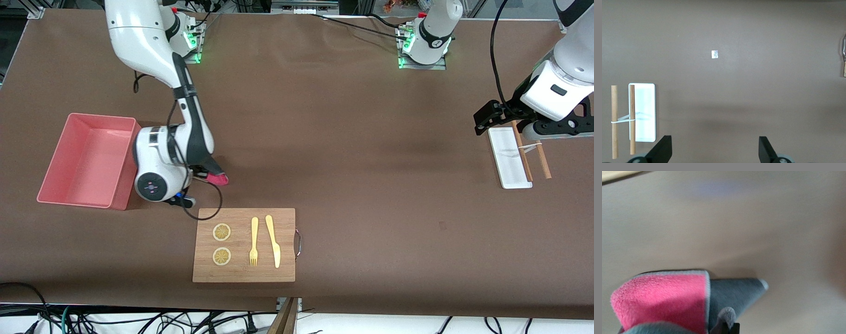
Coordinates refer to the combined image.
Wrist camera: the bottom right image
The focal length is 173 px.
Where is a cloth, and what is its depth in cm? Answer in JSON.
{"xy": [665, 300], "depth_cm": 19.2}
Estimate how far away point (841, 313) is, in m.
0.293
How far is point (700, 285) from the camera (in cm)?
19.7
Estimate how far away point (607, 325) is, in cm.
21.1
